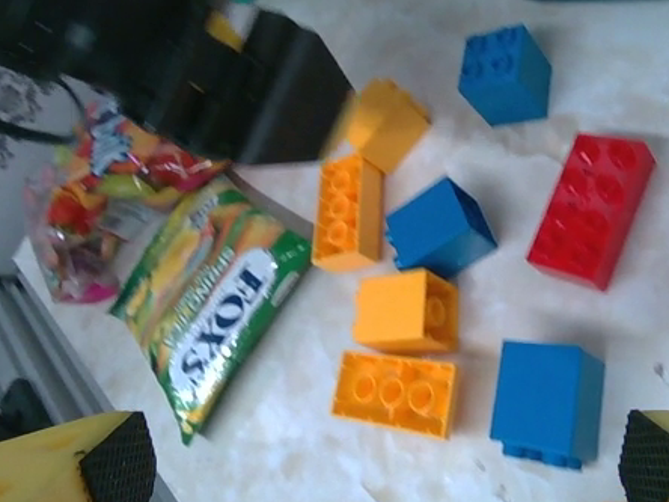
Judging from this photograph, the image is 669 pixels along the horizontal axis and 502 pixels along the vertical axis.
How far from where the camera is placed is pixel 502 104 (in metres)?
0.29

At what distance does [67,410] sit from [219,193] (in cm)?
21.8

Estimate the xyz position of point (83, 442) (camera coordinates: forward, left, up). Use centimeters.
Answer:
(8.3, 3.3, -2.5)

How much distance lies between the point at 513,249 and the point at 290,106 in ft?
0.41

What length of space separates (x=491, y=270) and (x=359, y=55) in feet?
0.65

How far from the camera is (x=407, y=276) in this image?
0.900ft

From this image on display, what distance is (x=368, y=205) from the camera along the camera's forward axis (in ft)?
1.07

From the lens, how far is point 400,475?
0.913 ft

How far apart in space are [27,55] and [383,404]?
7.85 inches

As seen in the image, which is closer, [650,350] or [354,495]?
[650,350]

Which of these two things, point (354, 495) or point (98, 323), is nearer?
point (354, 495)

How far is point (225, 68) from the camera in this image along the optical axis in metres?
0.22

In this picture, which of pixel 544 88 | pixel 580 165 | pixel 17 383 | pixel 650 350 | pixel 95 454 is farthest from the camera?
pixel 17 383

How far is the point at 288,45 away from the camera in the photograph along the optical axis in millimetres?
228

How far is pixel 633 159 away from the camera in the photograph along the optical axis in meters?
0.23

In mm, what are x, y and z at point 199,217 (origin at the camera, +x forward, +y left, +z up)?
(415, 92, 23)

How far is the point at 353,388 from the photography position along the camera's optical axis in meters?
0.28

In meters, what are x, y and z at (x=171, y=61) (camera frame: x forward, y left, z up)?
(0.222, 0.060, 0.071)

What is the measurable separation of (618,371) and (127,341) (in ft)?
1.17

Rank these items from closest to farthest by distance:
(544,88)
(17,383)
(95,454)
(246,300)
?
1. (95,454)
2. (544,88)
3. (246,300)
4. (17,383)

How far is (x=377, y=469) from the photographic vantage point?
0.29 meters

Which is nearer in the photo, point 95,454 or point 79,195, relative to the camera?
point 95,454

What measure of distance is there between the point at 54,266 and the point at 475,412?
1.149 ft
